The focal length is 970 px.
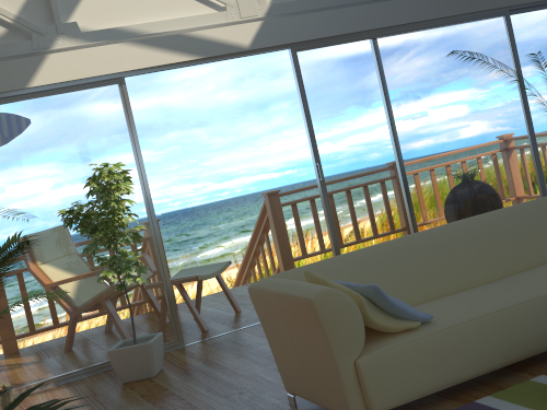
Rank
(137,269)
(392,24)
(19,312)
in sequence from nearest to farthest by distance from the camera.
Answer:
(137,269)
(19,312)
(392,24)

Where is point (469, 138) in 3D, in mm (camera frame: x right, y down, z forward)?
(1634, -554, 7963)

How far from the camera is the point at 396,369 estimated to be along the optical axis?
420 centimetres

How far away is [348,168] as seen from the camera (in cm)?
758

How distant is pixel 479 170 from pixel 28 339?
3743 millimetres

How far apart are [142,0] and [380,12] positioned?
6.10ft

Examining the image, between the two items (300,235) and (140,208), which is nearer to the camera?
(140,208)

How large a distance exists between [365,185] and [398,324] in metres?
3.42

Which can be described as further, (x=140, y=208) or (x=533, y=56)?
(x=533, y=56)

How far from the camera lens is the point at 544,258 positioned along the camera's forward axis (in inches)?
206

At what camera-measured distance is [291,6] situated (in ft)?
24.3

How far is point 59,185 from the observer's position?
689 cm

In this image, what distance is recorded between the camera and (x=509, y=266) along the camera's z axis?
515 cm

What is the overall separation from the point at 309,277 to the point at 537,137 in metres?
4.30

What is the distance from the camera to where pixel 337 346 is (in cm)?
416

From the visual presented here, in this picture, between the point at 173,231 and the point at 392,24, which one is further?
the point at 173,231

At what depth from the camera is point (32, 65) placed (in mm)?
6717

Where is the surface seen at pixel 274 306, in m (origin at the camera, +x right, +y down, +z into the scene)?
(0.01, 0.47, 4.59)

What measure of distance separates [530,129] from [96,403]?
14.1 ft

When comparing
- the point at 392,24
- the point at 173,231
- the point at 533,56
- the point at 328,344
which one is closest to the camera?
the point at 328,344

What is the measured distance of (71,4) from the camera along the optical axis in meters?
6.91

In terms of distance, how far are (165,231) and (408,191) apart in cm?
660

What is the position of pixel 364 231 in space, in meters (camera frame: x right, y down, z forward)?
(0.72, 0.21, 7.62)
